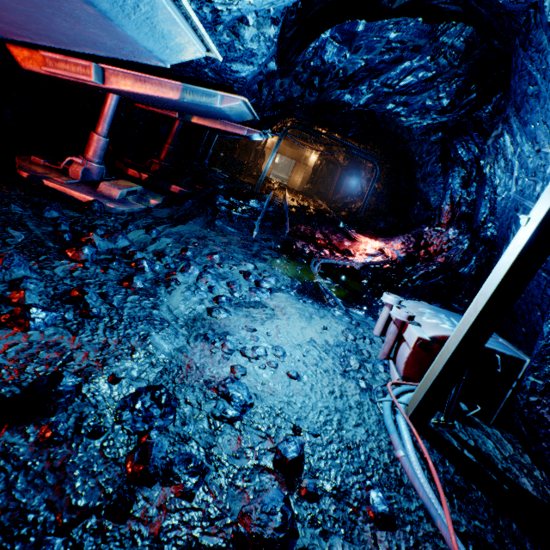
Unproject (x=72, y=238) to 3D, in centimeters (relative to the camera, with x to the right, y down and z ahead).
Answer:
(-233, -42, 317)

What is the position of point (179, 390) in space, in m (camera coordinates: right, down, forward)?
(-0.69, 0.83, 1.97)

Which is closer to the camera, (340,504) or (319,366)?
(340,504)

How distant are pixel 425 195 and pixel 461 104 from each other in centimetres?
515

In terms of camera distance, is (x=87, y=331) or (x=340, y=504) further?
(x=87, y=331)

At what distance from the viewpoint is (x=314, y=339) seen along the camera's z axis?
329cm

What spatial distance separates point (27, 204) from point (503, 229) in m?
6.42

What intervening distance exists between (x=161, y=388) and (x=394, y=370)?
252 centimetres

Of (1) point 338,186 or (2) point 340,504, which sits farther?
(1) point 338,186

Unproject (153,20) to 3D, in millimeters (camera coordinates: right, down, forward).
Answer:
(-659, -1382, 1491)

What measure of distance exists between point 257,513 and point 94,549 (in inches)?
28.5

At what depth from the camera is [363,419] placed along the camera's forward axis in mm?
2375

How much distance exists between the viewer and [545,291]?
10.8ft

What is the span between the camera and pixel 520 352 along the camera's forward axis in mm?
2994

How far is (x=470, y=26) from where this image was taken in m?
4.21

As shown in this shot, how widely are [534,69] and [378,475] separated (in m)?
4.30

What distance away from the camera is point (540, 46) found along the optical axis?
2.84 meters

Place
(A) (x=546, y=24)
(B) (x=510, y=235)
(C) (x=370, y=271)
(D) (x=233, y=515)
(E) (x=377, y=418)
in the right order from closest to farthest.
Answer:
(D) (x=233, y=515)
(E) (x=377, y=418)
(A) (x=546, y=24)
(B) (x=510, y=235)
(C) (x=370, y=271)

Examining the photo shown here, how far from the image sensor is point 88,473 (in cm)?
133

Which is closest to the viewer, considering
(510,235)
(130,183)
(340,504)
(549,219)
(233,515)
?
(233,515)

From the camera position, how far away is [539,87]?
297 cm

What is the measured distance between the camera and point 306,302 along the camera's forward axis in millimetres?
4262

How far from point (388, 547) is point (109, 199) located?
5171 millimetres
